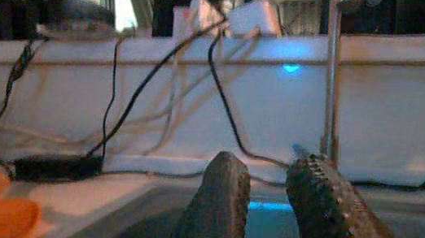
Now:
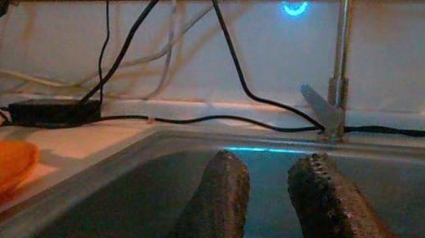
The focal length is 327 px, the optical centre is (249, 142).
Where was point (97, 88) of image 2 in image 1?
[100, 144]
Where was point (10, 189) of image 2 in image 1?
out of view
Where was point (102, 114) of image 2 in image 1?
[104, 169]
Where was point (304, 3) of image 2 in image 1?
[295, 68]
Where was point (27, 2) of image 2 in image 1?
[40, 66]
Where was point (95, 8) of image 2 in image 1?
[103, 72]
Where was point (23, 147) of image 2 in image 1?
[26, 205]
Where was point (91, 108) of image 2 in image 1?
[94, 163]
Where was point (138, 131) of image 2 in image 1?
[138, 185]
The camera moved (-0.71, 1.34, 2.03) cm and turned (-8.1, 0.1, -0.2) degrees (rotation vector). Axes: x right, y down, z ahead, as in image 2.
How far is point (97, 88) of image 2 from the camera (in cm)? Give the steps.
Same point in image 1: (100, 144)
Lens distortion: small
Without the rotation = (100, 144) rotated by (8.1, -0.1, 0.2) degrees = (98, 97)
Disparity in y = 97 − 88 = 9 px, too small to triangulate
Depth ≈ 49.7 cm
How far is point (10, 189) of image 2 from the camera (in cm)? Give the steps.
Same point in image 1: out of view, so can't triangulate
Depth ≈ 28.4 cm
